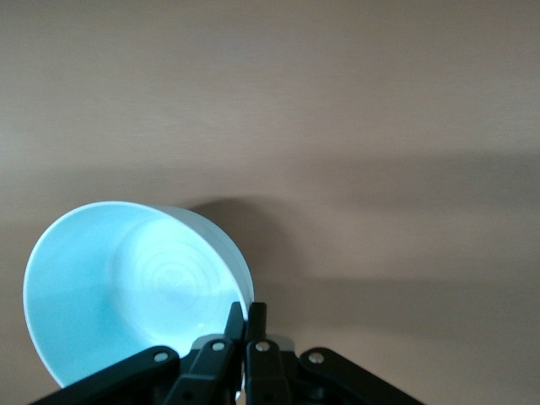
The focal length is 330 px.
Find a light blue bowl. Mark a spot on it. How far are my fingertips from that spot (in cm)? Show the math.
Where the fingertips would meet: pixel (250, 322), depth ≈ 16.4 cm
Light blue bowl: pixel (126, 278), depth ≈ 20.2 cm
Ahead = object depth − fingertip depth = 20.2 − 16.4 = 3.8 cm
Right of the fingertips ≈ -8.0 cm
Down from the fingertips ≈ -1.4 cm
Straight-line distance = √(ahead² + right² + down²) = √(3.8² + (-8.0)² + (-1.4)²) = 9.0 cm
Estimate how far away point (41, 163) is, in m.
0.231
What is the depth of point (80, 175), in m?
0.227
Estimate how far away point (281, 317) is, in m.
0.213
